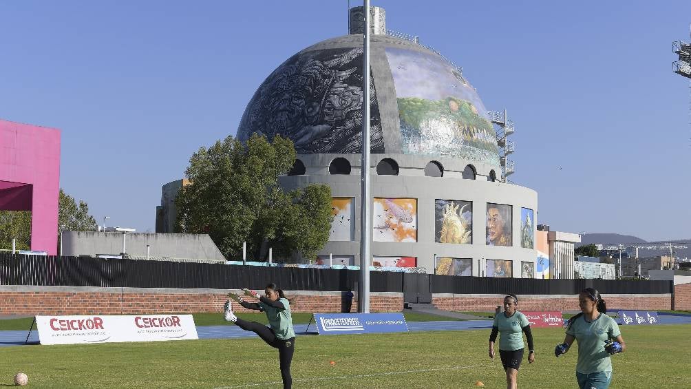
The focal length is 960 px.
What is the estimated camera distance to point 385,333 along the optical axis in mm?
41281

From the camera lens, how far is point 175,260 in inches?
2120

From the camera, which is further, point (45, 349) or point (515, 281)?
point (515, 281)

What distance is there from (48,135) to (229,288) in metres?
12.0

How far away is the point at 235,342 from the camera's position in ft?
108

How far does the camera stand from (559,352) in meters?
12.1

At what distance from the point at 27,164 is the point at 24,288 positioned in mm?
8847

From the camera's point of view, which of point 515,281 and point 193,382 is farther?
point 515,281

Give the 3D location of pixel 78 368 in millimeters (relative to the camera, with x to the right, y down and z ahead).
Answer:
(-6268, 4076, 22641)

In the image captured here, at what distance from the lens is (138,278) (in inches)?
1781

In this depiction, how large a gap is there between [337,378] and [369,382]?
1.05 m

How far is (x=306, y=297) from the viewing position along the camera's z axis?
54.6 metres

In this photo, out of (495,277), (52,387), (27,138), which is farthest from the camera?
(495,277)

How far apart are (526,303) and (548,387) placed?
56017 mm

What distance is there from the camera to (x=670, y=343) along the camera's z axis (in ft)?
127

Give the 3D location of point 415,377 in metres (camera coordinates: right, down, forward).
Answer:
(1.55, 4.06, 21.39)

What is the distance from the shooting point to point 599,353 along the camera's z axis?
12.2 meters

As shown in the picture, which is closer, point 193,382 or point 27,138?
point 193,382

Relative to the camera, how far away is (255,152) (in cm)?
7388

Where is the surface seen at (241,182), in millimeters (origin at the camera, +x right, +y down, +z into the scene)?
(-7667, -917, 71312)

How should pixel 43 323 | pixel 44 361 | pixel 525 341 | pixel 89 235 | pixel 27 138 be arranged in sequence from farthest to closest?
pixel 89 235
pixel 27 138
pixel 525 341
pixel 43 323
pixel 44 361

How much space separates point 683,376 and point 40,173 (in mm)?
34482

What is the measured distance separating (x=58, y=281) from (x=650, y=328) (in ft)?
107
